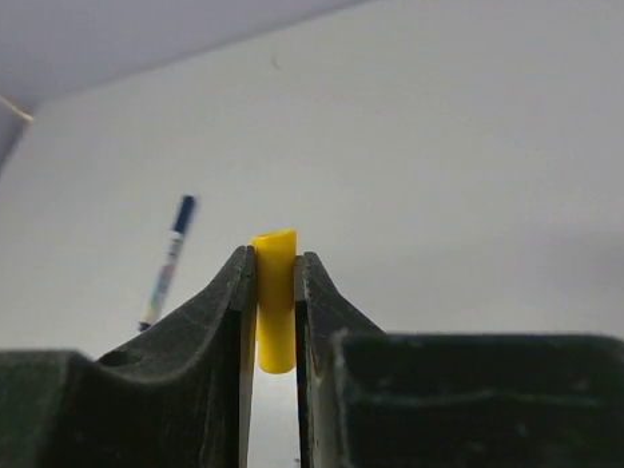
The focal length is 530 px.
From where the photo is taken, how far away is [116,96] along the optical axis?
73.2cm

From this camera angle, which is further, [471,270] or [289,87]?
[289,87]

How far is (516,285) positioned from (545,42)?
219mm

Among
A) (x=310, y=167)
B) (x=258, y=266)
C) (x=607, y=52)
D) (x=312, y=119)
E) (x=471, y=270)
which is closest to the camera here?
(x=258, y=266)

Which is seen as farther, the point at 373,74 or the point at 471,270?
the point at 373,74

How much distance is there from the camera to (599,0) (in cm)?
42.3

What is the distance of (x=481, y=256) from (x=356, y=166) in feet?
0.465

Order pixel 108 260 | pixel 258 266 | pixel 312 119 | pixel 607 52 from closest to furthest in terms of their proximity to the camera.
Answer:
1. pixel 258 266
2. pixel 607 52
3. pixel 312 119
4. pixel 108 260

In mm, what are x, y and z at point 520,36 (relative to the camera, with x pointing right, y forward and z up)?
(179, 442, 169)

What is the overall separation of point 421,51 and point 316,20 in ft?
0.535

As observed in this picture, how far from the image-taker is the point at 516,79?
42.3 cm

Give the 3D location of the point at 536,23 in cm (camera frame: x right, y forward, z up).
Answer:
(19.3, 44.2, 18.1)

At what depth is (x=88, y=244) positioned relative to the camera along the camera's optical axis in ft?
1.909

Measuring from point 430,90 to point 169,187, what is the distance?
0.291m

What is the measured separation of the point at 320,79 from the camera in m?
0.538

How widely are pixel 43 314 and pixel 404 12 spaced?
19.46 inches

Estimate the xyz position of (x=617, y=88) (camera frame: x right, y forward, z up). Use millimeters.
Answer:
(222, 376, 105)

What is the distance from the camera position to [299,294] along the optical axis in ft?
0.357

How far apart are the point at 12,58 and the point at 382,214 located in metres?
0.653

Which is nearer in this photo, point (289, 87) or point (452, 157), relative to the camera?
point (452, 157)

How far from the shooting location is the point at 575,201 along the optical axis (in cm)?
35.0

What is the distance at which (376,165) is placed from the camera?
17.58 inches

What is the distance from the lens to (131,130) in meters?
0.663
